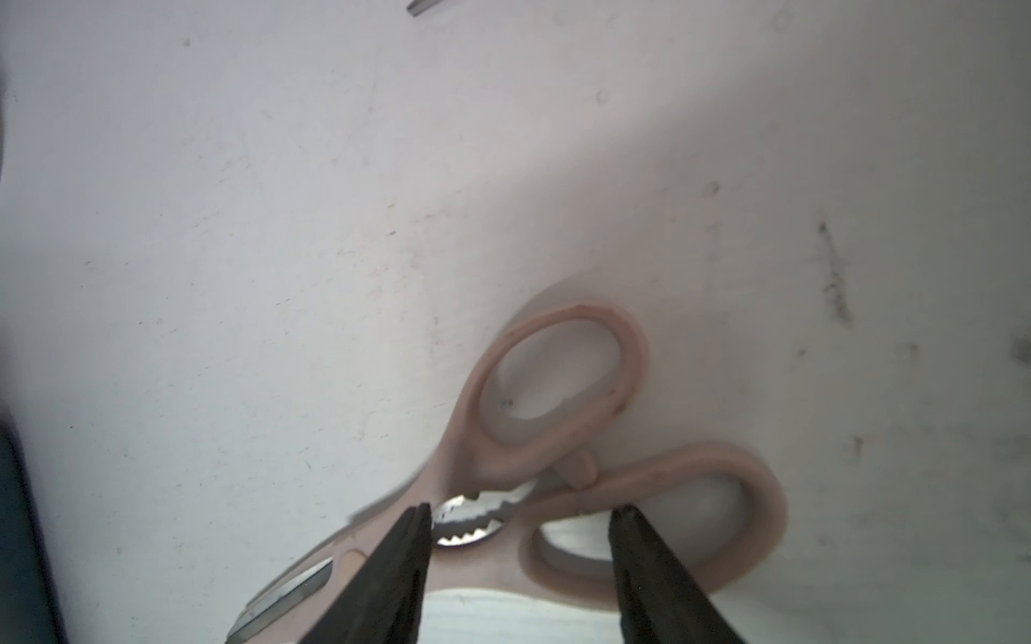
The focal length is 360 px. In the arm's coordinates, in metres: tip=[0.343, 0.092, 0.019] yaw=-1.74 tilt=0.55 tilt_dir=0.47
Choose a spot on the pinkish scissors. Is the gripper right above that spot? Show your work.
Pinkish scissors: at (488, 555)
Spot straight below the gripper: (522, 516)
Gap right in the image: about -0.010 m
Gap up in the image: about -0.013 m
Image right, in the arm's axes = (cos(yaw), sin(yaw)) = (cos(-1.74), sin(-1.74)) = (-0.168, -0.986)
Image up, in the arm's axes = (-sin(yaw), cos(yaw)) = (0.986, -0.168)
Move = gap right * image right + gap up * image up = -0.010 * (-0.168, -0.986) + (-0.013) * (0.986, -0.168) = (-0.011, 0.012) m
New position = tip + move = (0.343, 0.092) + (-0.011, 0.012) = (0.332, 0.104) m
Length of the move = sqrt((-0.011)^2 + 0.012^2) = 0.016 m
Lined up (within 0.02 m)? 0.016 < 0.02, so yes
